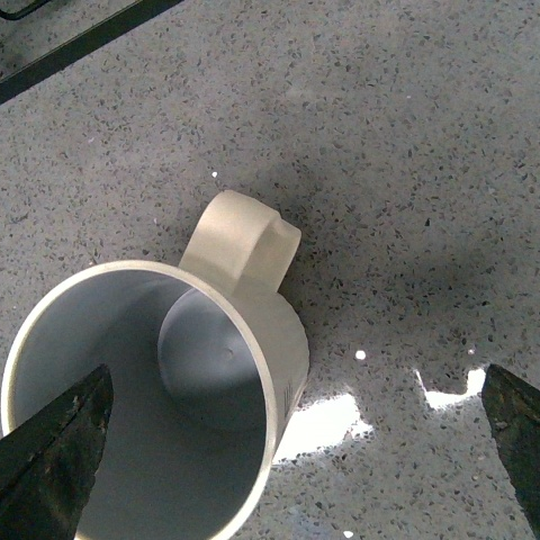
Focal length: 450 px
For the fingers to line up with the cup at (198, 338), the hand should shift 0.034 m to the left.
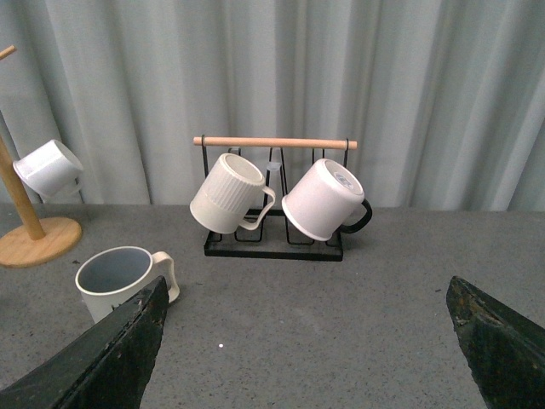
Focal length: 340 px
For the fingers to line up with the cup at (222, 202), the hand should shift 0.081 m to the left.
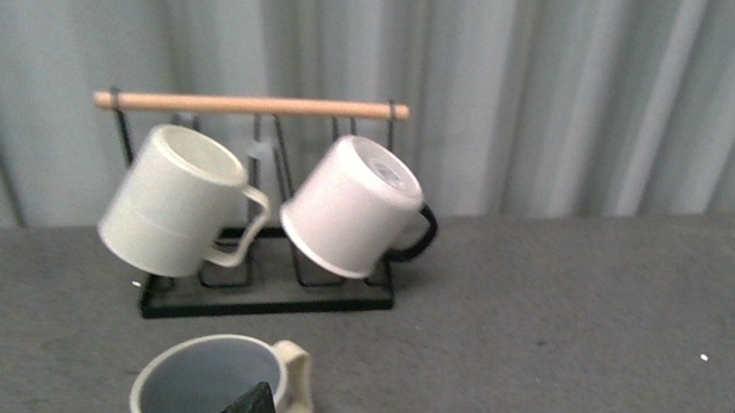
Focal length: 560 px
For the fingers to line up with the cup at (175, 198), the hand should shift 0.213 m to the left.
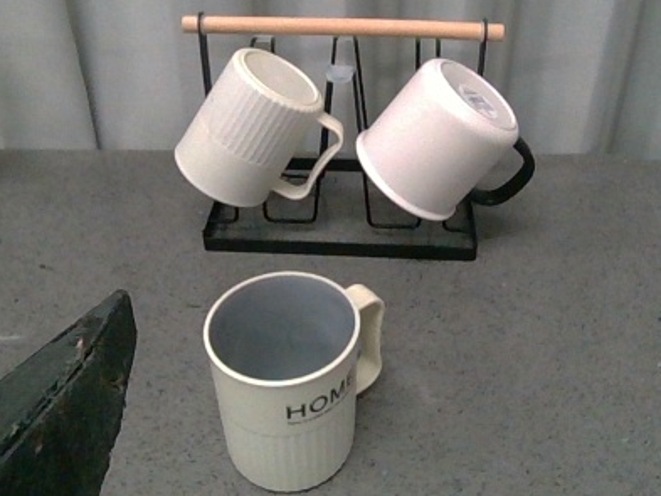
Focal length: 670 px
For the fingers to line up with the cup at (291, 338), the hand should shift 0.040 m to the left.
